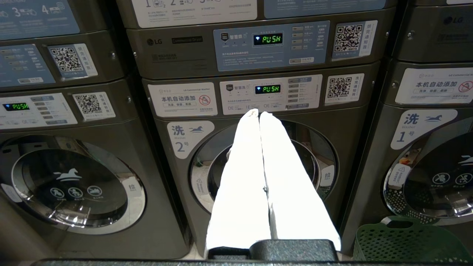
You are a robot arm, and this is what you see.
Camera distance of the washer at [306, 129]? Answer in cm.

77.1 centimeters, roughly.

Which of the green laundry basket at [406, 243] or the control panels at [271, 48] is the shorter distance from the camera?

That would be the control panels.

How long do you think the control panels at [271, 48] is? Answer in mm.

About 282 millimeters, I think.

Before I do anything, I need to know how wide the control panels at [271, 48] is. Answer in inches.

Something like 4.1 inches.

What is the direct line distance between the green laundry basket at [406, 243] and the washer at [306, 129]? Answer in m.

Best guess: 0.767 meters.

